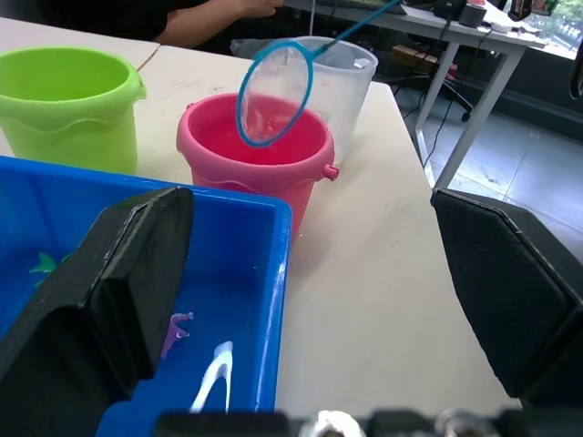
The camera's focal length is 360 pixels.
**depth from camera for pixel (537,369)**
I'd estimate 63 millimeters.

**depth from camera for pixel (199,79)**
I'd estimate 511 millimeters.

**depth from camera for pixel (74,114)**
I'd estimate 245 millimeters.

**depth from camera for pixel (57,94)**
I'd estimate 313 millimeters.

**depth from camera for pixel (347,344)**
I'd estimate 235 millimeters.

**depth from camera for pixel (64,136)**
I'd estimate 254 millimeters.

